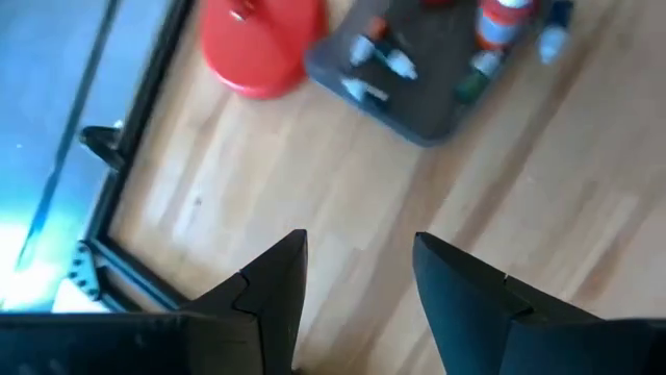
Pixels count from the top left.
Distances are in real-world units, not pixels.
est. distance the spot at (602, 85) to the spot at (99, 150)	53.4 centimeters
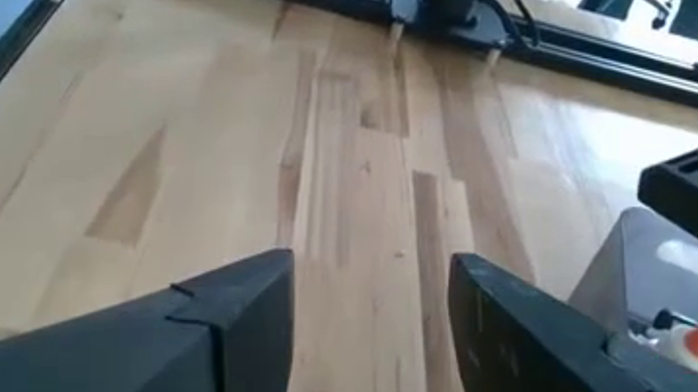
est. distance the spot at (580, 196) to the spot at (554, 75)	19.7 centimeters
